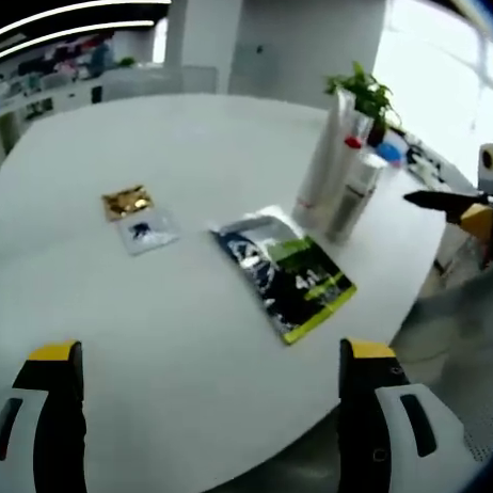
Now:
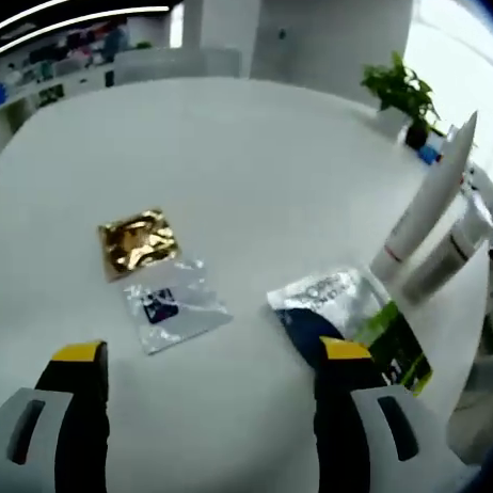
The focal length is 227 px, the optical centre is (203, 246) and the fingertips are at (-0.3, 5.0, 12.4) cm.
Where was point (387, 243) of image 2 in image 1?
[297, 195]
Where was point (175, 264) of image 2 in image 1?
[150, 212]
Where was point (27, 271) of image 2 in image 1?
[47, 222]
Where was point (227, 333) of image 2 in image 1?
[182, 243]
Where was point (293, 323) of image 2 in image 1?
[224, 241]
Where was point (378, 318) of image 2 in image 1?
[291, 242]
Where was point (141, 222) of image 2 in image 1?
[130, 192]
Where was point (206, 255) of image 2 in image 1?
[171, 207]
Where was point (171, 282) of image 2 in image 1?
[147, 220]
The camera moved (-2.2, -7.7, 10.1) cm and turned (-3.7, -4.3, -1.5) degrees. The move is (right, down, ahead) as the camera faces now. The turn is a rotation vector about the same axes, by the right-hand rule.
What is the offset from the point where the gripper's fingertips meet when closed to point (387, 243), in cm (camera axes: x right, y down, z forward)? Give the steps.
Match in image 1: (297, 195)
Lens distortion: too large to triangulate
Depth ~ 15.6 cm
Right of the camera ~ 16.7 cm
Down from the camera ~ -0.2 cm
Offset = (right, down, depth) - fingertips = (16.7, -0.2, 15.6) - (-0.3, 5.0, 12.4) = (17.0, -5.2, 3.2) cm
Would closing now pinch that exact spot? no
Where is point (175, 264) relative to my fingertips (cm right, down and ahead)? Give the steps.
Match in image 1: (150, 212)
Lens distortion: small
With the camera's turn undone = (150, 212) rotated by (3.7, 4.3, 1.5) degrees = (168, 196)
Parallax in y = 196 - 264 = -68 px
Pixels from centre = 196 - 246 = -50 px
Depth = (focal length * move down - pixels from centre * move ahead) / parallax = (227 * (-7.7) - (-50) * 10.1) / (-68) = (-1747.9 - (-505)) / (-68) = -1242.9 / (-68) = 18.3 cm
Right of the camera = (x - centre x) * depth / focal length = (175 - 203) * 18.3 / 227 = -2.3 cm
Down from the camera = (y - centre y) * depth / focal length = (264 - 246) * 18.3 / 227 = 1.5 cm
Offset = (right, down, depth) - fingertips = (-2.3, 1.5, 18.3) - (-0.3, 5.0, 12.4) = (-2.0, -3.5, 5.9) cm
Would closing now pinch that exact spot? no
